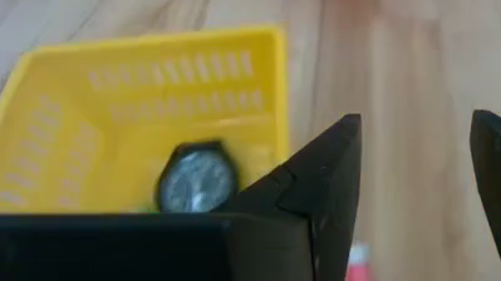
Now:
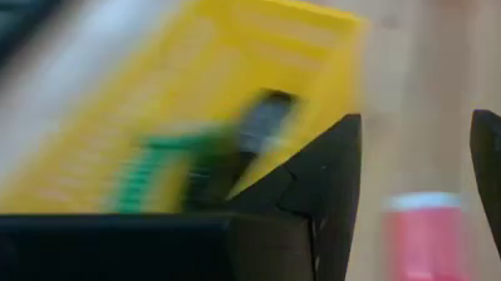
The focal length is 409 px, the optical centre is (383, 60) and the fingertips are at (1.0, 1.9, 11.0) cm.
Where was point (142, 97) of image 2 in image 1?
out of view
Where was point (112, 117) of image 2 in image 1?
out of view
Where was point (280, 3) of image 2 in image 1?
[154, 42]
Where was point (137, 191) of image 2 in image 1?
out of view
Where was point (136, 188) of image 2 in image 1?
out of view
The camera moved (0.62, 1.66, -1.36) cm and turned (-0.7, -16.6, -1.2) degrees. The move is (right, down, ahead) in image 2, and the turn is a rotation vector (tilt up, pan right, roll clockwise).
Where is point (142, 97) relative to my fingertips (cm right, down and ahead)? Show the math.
Match in image 1: out of view, so can't triangulate
Estimated depth ≈ 21.7 cm
Right of the camera = (x − centre x) × depth ÷ focal length = (142 − 383) × 21.7 ÷ 409 = -12.8 cm
Down from the camera = (y − centre y) × depth ÷ focal length = (97 − 60) × 21.7 ÷ 409 = 2.0 cm
Offset = (right, down, depth) − fingertips = (-12.8, 2.0, 21.7) − (1.0, 1.9, 11.0) = (-13.8, 0.1, 10.7) cm
Between the fingers? no
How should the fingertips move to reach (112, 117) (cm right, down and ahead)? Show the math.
Match in image 1: out of view, so can't triangulate
Estimated depth ≈ 20.4 cm
Right of the camera ≈ -13.7 cm
Down from the camera ≈ 2.9 cm
Offset = (right, down, depth) − fingertips = (-13.7, 2.9, 20.4) − (1.0, 1.9, 11.0) = (-14.7, 1.0, 9.4) cm
Between the fingers? no
